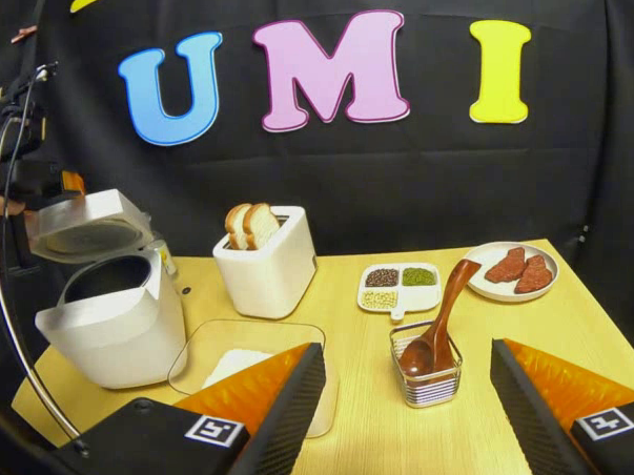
(1) How much distance separates the camera from the chopstick holder near x=425, y=379?
(A) 51.5 centimetres (B) 35.0 centimetres
Solution: B
(2) Okay, the spot at pixel x=568, y=111 versus the wooden spoon near x=435, y=335: which one's closer to the camera?
(A) the wooden spoon near x=435, y=335 (B) the spot at pixel x=568, y=111
Solution: A
(3) How far off is the spot at pixel x=277, y=169 from whoever took this picture?
(A) 84.6 centimetres (B) 157.9 centimetres
Solution: A
(4) I need to know which of the spot at pixel x=504, y=233 and the spot at pixel x=372, y=298 is farther from the camera.
(A) the spot at pixel x=504, y=233 (B) the spot at pixel x=372, y=298
Solution: A
(5) Can you tell how far the spot at pixel x=559, y=41 is from the camera?
(A) 54.8 centimetres (B) 27.6 centimetres (C) 108.7 centimetres
Solution: A
(6) So how far is the chopstick holder near x=425, y=379 from the wooden spoon near x=435, y=335?
(A) 6.5 centimetres (B) 14.2 centimetres
Solution: A
